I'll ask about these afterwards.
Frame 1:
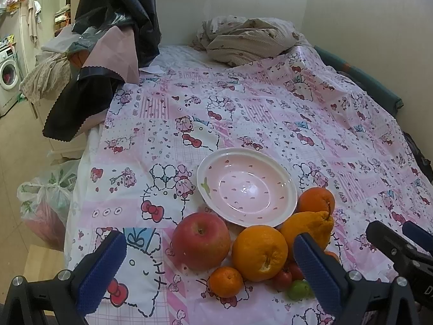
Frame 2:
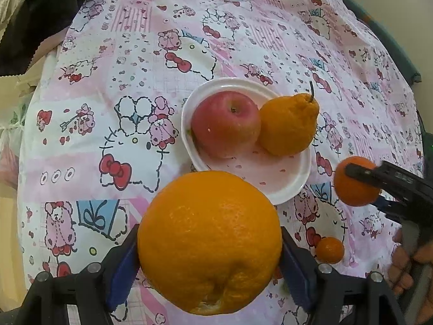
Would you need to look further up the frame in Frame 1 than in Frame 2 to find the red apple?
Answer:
no
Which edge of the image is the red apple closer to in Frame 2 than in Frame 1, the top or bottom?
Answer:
top
